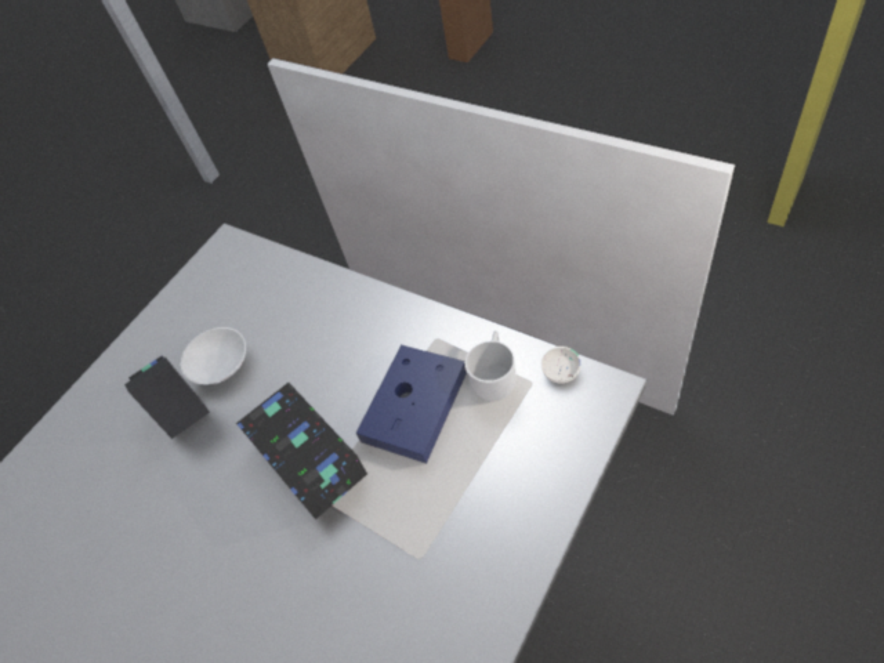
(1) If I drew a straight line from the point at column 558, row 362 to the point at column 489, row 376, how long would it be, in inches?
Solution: 4.8 in
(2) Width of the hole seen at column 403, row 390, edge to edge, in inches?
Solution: 1.2 in
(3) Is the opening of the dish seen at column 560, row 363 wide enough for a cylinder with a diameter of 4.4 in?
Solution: no
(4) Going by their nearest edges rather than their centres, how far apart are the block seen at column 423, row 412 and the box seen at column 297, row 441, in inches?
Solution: 1.0 in
